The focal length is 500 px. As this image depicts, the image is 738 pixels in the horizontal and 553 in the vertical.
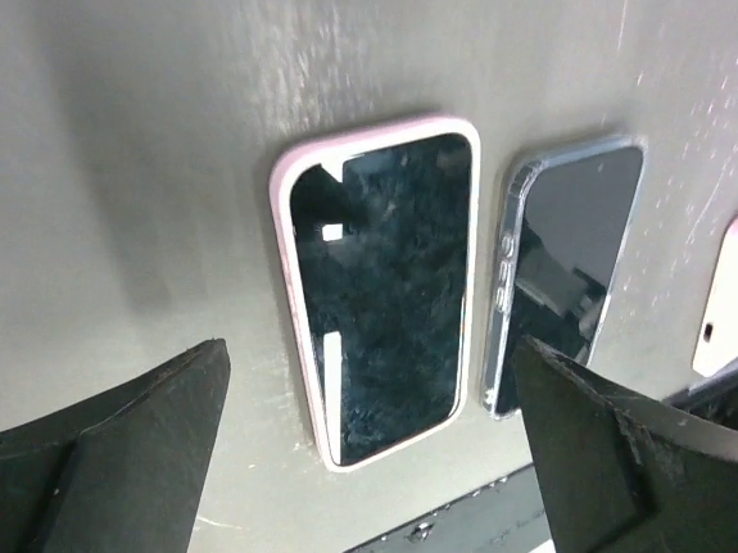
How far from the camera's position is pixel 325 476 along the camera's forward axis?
24.2 cm

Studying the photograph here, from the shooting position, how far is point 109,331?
156mm

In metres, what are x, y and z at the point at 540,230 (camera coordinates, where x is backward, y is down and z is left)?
(-0.217, -0.020, -0.074)

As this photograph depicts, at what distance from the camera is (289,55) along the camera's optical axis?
14.4 centimetres

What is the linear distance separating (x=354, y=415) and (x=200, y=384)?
3.99 inches

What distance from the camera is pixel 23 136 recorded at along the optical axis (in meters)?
0.123

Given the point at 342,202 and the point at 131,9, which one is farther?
the point at 342,202

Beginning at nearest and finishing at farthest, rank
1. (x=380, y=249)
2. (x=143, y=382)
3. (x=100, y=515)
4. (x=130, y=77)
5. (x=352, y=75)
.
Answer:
(x=100, y=515)
(x=143, y=382)
(x=130, y=77)
(x=352, y=75)
(x=380, y=249)

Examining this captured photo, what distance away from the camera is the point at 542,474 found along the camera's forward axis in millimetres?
124

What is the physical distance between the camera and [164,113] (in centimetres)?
13.6

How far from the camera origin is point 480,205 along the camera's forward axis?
20.8cm

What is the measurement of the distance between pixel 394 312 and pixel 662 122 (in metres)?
0.162

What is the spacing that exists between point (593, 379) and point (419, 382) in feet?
0.408

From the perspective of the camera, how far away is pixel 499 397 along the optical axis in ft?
0.879

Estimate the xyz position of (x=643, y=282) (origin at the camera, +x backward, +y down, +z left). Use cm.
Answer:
(-30.2, 0.4, -16.6)

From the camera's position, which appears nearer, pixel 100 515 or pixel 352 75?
pixel 100 515

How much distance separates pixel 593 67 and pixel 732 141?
0.133 m

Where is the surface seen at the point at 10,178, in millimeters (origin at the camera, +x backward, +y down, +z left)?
(-125, -25, 91)

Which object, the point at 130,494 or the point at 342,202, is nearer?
the point at 130,494

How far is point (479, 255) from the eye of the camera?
22.1 centimetres

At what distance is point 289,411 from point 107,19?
0.152m

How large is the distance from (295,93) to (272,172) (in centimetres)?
2.5

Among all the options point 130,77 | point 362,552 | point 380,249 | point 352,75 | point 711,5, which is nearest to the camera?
point 130,77
